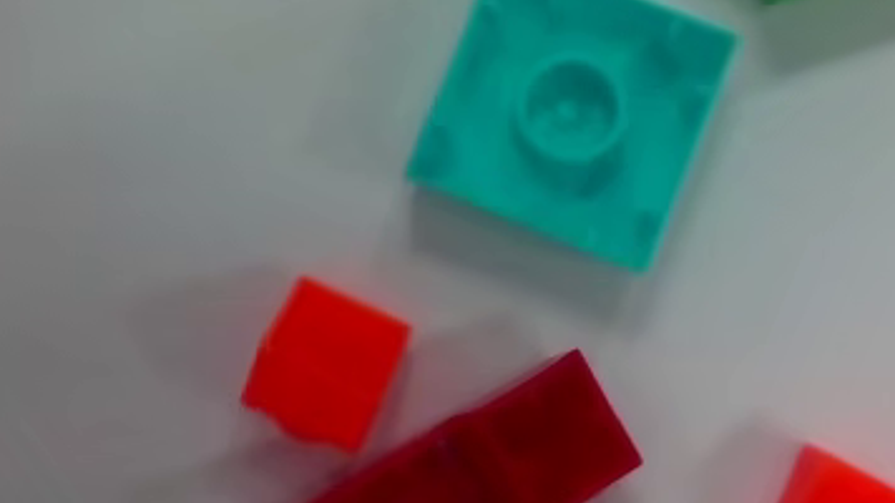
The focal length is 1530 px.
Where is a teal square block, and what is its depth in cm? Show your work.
Position in the image: (571, 114)
Endpoints: (453, 60), (693, 156)
Size in pixels = √((693 − 453)² + (156 − 60)²) = 258 px
Real size ≈ 3.2 cm
Depth = focal length × real size ÷ size in pixels = 1530 × 3.2 ÷ 258 = 19.0 cm
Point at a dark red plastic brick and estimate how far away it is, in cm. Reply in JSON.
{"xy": [531, 453], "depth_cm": 18.1}
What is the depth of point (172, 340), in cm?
19.3
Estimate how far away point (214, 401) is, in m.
0.192
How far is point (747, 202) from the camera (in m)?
0.195
